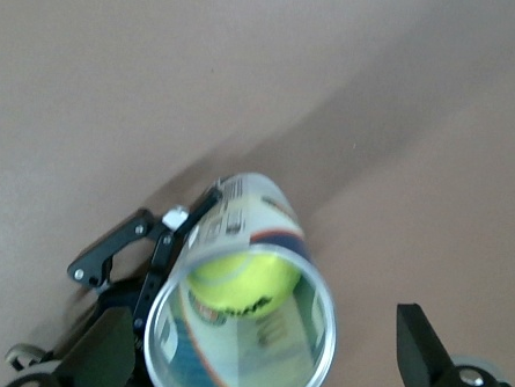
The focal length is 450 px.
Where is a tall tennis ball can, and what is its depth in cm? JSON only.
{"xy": [240, 336], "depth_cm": 20.1}
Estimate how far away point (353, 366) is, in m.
0.421
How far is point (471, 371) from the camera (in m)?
0.105
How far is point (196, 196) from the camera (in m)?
0.368
